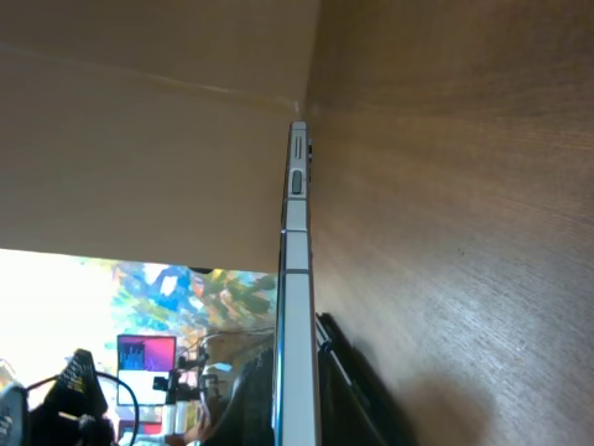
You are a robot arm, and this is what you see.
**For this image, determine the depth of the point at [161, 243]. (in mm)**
941 millimeters.

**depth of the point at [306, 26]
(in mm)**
868 millimeters.

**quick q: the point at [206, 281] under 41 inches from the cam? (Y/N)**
N.

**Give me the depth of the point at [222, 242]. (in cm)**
97.0 centimeters.

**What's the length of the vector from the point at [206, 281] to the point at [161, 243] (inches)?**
66.2 inches.

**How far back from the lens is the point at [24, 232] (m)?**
0.876 meters.

